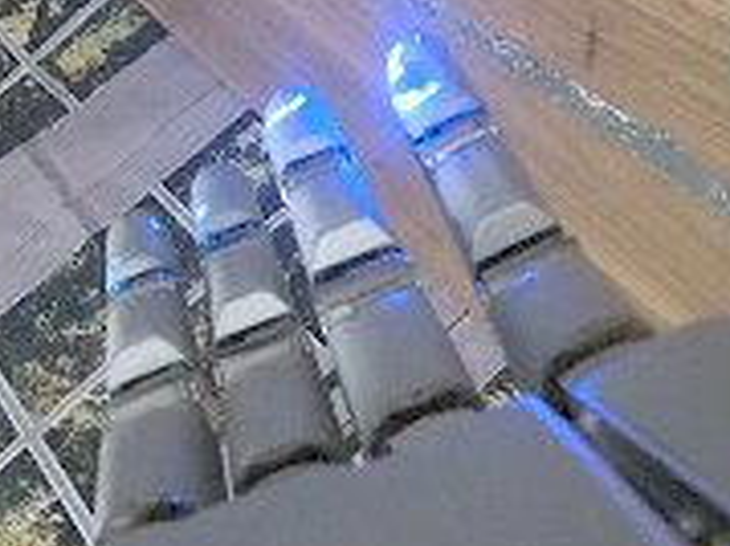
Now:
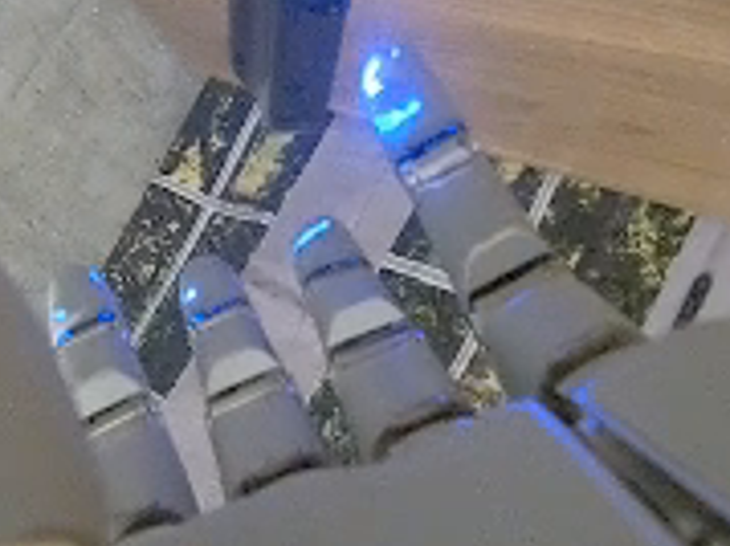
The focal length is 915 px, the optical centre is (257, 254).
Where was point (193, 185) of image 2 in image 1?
[19, 39]
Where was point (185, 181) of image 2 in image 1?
[13, 31]
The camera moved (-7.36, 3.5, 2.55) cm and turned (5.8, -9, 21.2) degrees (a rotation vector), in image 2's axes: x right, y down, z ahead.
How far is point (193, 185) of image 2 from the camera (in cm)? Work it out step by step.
In image 1: (19, 39)
Lens distortion: small, but non-square pixels can throw off triangulation
Depth by eye ≈ 101.6 cm
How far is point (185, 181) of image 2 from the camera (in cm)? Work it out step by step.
In image 1: (13, 31)
Lens distortion: small, but non-square pixels can throw off triangulation
Depth by eye ≈ 102.9 cm
